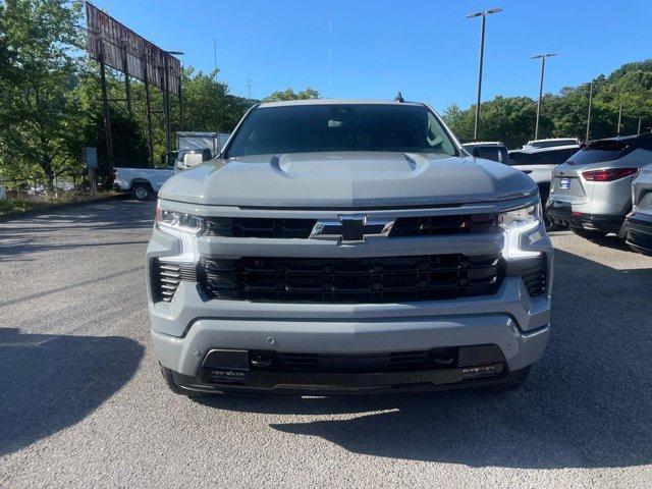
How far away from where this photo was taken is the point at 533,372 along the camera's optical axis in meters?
3.54

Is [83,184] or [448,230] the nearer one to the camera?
[448,230]

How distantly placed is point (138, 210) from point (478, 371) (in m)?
15.6

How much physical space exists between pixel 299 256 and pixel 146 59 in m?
28.2

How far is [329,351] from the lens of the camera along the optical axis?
237 centimetres

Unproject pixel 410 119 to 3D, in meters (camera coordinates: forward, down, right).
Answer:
(4.20, -1.02, 0.69)

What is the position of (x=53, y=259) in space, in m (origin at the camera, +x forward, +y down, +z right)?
(8.09, 0.23, -4.28)

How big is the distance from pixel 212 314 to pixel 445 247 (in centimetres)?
115

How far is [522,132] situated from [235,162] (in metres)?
70.0

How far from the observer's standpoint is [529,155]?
1140cm

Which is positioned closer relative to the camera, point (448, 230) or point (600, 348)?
point (448, 230)

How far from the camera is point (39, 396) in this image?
3.33 m

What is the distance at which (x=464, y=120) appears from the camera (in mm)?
62281

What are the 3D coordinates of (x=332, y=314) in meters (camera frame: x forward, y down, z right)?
(2.40, 0.33, 0.03)

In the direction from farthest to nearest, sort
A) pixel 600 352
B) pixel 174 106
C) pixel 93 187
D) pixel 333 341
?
pixel 174 106 > pixel 93 187 > pixel 600 352 > pixel 333 341

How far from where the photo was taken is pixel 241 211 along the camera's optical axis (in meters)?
2.45

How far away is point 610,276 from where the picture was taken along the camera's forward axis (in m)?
6.29

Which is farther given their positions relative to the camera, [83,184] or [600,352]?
[83,184]

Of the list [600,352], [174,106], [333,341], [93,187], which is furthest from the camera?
[174,106]

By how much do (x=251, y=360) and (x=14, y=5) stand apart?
2130 centimetres

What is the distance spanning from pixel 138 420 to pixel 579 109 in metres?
78.1

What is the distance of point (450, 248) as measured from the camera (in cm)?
244

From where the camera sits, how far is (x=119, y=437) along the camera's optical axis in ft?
9.30
